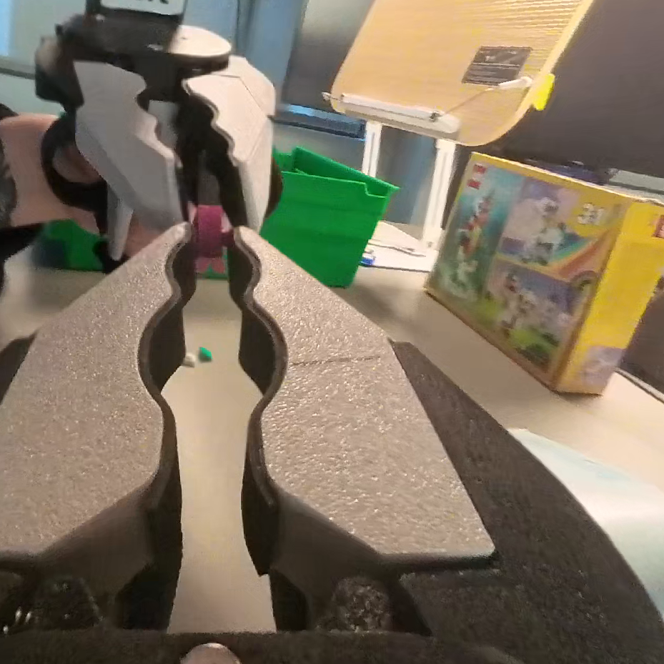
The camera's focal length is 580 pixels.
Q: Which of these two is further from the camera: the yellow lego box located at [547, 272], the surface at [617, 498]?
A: the yellow lego box located at [547, 272]
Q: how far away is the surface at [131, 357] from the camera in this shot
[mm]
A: ~88 millimetres
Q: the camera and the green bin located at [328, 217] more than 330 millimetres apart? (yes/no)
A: yes
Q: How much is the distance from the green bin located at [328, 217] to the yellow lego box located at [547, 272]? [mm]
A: ~171 millimetres
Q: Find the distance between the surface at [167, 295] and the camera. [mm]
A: ~102 millimetres
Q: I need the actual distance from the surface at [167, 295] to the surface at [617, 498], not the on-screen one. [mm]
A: ~269 millimetres
